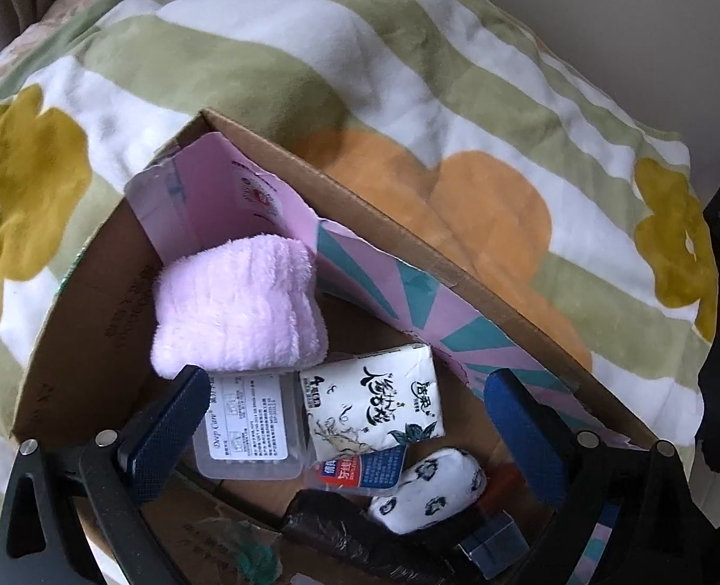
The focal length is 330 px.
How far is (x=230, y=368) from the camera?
0.114 metres

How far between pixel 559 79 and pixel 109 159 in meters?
0.475

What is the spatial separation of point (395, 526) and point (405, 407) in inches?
3.17

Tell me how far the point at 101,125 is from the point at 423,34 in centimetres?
27.2

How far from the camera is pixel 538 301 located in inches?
8.80

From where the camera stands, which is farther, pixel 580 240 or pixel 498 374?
pixel 580 240

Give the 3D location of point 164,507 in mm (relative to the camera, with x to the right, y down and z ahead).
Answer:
(-97, 111, 116)

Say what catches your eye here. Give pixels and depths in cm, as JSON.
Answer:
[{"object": "tissue pack", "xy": [372, 398], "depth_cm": 14.2}, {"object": "pink towel", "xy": [237, 313], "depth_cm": 11.2}]

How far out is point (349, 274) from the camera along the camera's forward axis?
0.473 ft

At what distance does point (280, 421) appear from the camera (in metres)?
0.148

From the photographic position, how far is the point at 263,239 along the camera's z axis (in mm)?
125

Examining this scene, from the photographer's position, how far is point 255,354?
11.2 cm

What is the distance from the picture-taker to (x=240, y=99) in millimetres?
164

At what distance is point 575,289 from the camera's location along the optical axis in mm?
225

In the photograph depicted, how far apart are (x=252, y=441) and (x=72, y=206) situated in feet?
0.600

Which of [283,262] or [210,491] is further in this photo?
[210,491]

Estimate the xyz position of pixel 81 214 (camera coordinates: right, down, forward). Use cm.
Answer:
(-17.2, -4.6, 14.3)

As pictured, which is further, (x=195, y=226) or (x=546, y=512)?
(x=546, y=512)
